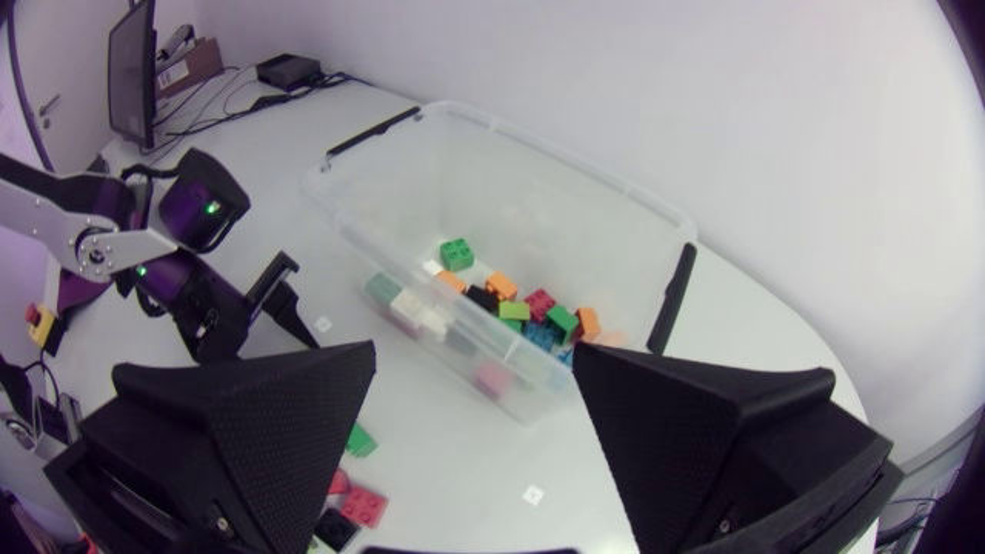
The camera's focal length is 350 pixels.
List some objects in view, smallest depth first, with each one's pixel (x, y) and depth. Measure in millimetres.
1. red toy brick: [363, 507]; 230 mm
2. red toy brick: [340, 482]; 234 mm
3. green toy brick: [359, 443]; 256 mm
4. red toy brick: [491, 379]; 268 mm
5. green toy brick: [380, 287]; 304 mm
6. blue toy brick: [542, 336]; 342 mm
7. orange toy brick: [588, 328]; 343 mm
8. clear plastic storage bin: [530, 210]; 345 mm
9. green toy brick: [559, 317]; 349 mm
10. green toy brick: [520, 311]; 353 mm
11. red toy brick: [540, 302]; 372 mm
12. orange toy brick: [497, 283]; 372 mm
13. green toy brick: [456, 254]; 407 mm

